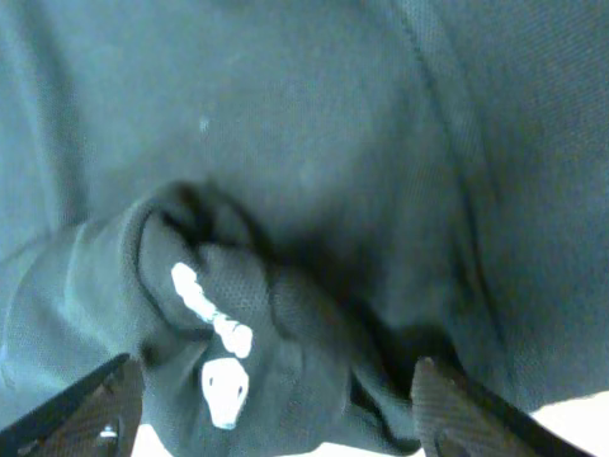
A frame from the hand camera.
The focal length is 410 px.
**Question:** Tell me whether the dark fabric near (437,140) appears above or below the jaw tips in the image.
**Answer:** Above

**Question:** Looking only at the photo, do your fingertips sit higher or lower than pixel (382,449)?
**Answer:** Higher

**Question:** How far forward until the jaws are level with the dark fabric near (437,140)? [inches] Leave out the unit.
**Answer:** 2.0

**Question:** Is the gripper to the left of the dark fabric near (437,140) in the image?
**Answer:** Yes

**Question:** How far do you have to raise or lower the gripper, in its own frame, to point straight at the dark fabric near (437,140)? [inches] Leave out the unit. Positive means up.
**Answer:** 1.7

